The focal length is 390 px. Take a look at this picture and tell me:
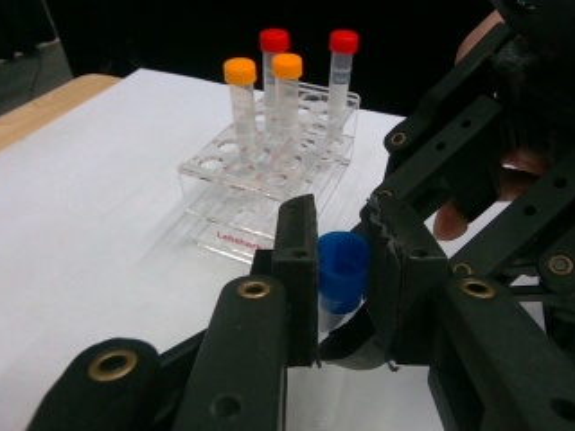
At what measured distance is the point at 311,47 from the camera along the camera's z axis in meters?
0.92

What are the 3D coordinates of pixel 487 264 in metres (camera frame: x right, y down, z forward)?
(0.051, 0.013, 0.096)

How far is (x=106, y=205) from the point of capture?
13.32 inches

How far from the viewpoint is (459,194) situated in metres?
0.14

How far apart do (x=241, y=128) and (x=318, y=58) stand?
0.71 meters

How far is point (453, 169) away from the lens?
4.96 inches

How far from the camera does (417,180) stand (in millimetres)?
125

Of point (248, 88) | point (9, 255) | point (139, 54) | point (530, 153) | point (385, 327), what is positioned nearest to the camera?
point (385, 327)

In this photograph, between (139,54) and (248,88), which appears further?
(139,54)

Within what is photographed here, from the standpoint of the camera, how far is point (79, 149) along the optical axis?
40.0 cm

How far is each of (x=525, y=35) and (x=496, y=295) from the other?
0.09 meters

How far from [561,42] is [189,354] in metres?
0.12

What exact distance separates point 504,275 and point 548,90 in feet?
0.18

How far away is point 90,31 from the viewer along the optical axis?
1283 mm

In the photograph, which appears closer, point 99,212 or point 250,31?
point 99,212

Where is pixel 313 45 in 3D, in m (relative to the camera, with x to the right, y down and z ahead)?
(0.062, -0.398, 0.912)

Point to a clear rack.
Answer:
(272, 169)

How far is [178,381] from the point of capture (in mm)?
65
